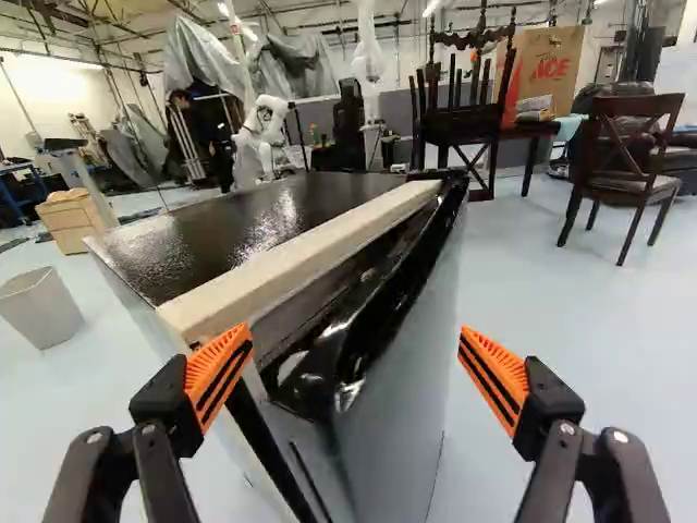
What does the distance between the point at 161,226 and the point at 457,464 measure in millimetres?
911

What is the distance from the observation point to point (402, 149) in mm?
3055

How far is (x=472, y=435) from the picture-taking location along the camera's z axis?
2.625ft

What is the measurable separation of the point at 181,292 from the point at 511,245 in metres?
2.123

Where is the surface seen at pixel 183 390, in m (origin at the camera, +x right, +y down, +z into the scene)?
(-0.078, 0.052, 0.114)

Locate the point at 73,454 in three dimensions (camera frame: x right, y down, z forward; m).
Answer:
(-0.103, 0.066, 0.088)

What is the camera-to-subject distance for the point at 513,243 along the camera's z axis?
193.5 centimetres

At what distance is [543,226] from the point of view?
214.1 centimetres

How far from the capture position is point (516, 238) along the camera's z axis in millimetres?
2007

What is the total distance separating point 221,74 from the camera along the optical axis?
3.994 meters

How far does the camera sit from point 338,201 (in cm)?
39.5

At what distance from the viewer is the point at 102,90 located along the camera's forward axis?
19.088 ft

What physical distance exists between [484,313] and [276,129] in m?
2.219

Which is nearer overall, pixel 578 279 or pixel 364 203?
pixel 364 203

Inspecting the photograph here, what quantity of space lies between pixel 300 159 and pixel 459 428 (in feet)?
8.111

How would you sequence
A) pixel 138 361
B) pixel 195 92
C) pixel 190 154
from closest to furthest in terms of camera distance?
pixel 138 361, pixel 195 92, pixel 190 154

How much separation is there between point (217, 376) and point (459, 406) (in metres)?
0.942

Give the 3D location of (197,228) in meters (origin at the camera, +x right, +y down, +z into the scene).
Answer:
(-0.214, -0.057, 0.341)

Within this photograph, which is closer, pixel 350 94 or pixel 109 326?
pixel 109 326

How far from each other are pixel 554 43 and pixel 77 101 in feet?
29.257

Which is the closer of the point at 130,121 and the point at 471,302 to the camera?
the point at 471,302

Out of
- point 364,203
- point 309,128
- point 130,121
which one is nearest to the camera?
point 364,203

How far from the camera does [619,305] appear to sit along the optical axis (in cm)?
126.4
